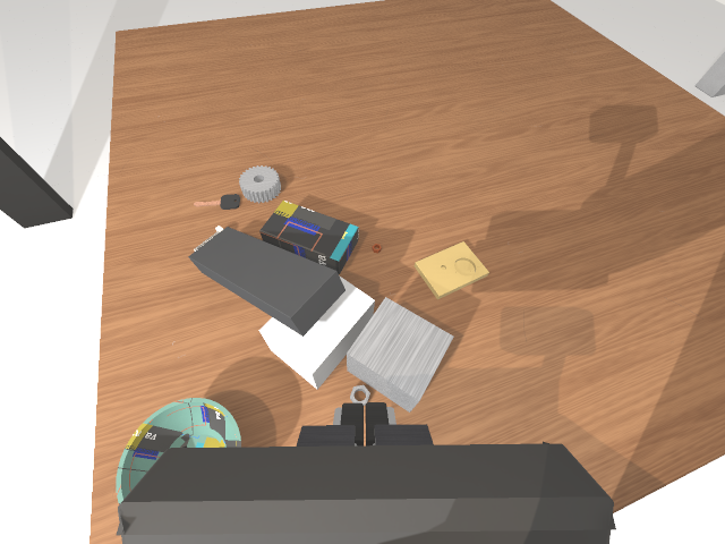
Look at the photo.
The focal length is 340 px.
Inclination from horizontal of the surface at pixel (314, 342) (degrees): 0
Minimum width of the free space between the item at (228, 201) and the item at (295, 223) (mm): 62
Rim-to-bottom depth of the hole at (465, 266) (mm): 4
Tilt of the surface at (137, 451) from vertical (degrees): 25
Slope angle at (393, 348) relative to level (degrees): 0
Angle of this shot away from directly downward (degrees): 32
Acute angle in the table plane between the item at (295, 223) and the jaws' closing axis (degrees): 24
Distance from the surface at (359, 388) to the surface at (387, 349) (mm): 52
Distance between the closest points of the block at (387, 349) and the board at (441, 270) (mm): 54
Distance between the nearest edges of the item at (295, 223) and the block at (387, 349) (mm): 70
